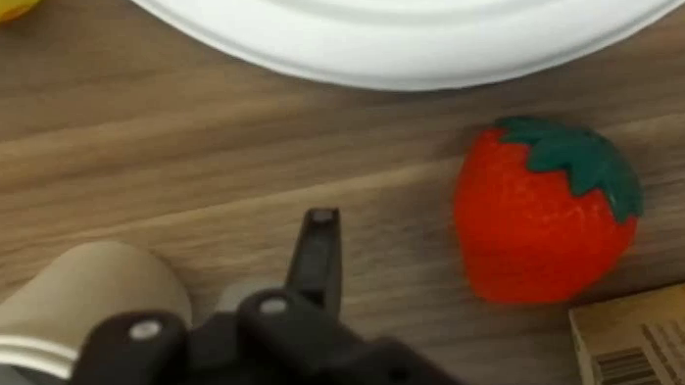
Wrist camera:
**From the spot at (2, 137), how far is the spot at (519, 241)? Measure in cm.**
Best guess: 14.1 cm.

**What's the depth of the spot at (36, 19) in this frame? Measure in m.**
Maybe 0.191 m.

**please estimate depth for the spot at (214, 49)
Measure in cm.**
Roughly 19.1 cm.

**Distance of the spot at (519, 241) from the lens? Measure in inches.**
The depth is 6.5 in.

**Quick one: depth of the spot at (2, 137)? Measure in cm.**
The camera is 20.4 cm from the spot at (2, 137).

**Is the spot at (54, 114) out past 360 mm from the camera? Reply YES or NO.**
NO

